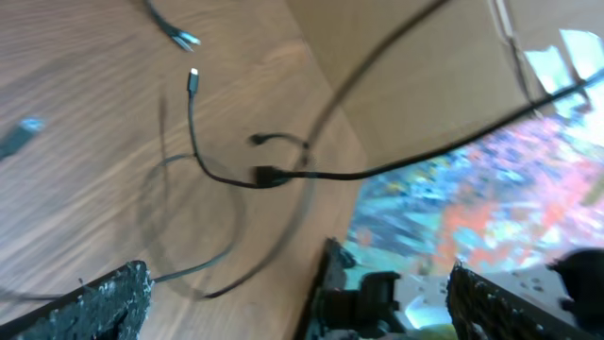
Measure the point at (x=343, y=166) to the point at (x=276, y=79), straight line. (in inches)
Somewhere around 11.6 inches.
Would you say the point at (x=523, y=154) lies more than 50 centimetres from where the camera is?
yes
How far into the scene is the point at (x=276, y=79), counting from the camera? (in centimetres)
The camera is 65.4 centimetres from the point at (x=276, y=79).
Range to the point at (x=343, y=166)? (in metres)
Estimated at 0.815 metres.
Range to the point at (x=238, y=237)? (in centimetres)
I'd say 45.3 centimetres.
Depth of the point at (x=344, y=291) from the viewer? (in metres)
The camera is 0.517 metres from the point at (x=344, y=291).
